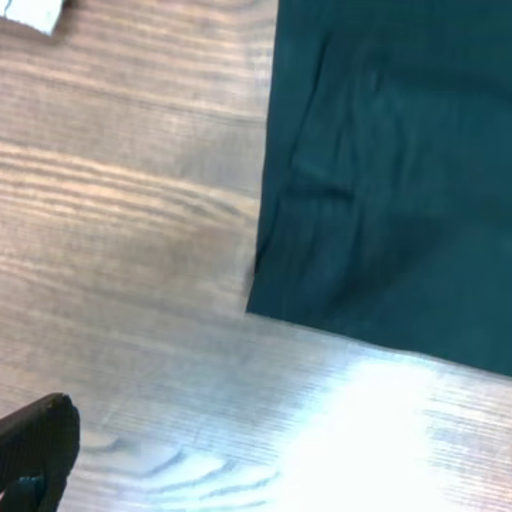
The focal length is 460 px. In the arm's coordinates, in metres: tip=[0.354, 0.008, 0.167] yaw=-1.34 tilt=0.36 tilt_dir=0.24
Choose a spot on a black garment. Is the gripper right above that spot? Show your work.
Black garment: at (507, 222)
Where the gripper would land: (301, 284)
Error right in the image ≈ 0.118 m
Error up in the image ≈ 0.037 m
Image right, in the arm's axes = (cos(yaw), sin(yaw)) = (cos(-1.34), sin(-1.34)) = (0.229, -0.973)
Image up, in the arm's axes = (-sin(yaw), cos(yaw)) = (0.973, 0.229)
Move = error right · image right + error up · image up = 0.118 · (0.229, -0.973) + 0.037 · (0.973, 0.229) = (0.063, -0.106) m
Target = tip + move = (0.354, 0.008) + (0.063, -0.106) = (0.417, -0.098) m
Length of the move = √(0.063² + (-0.106)²) = 0.123 m
Lined up (within 0.02 m)? 0.123 ≥ 0.02, so no
